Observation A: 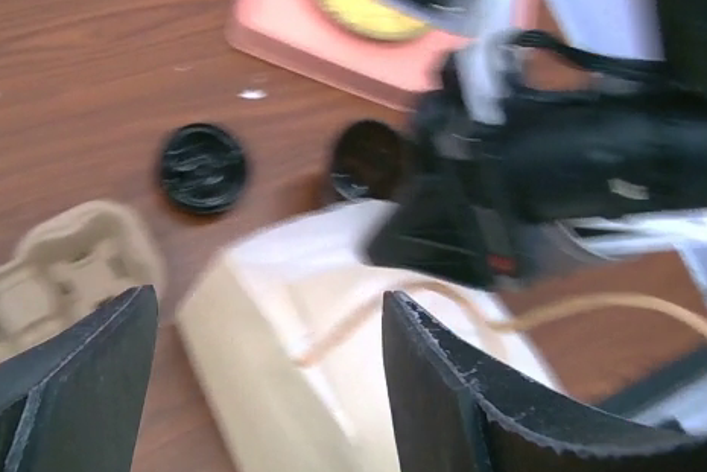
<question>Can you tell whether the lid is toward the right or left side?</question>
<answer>Left</answer>
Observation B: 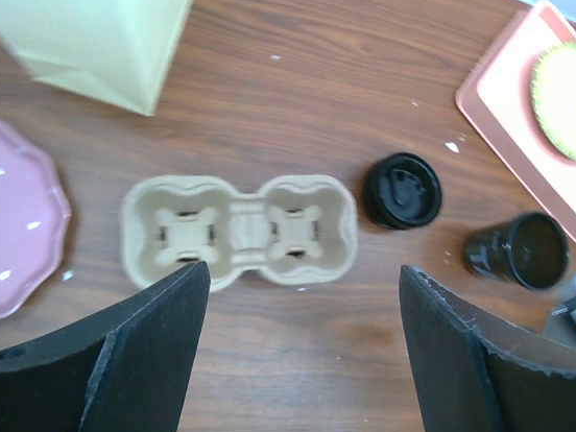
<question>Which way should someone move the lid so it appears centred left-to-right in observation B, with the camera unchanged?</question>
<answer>Left</answer>
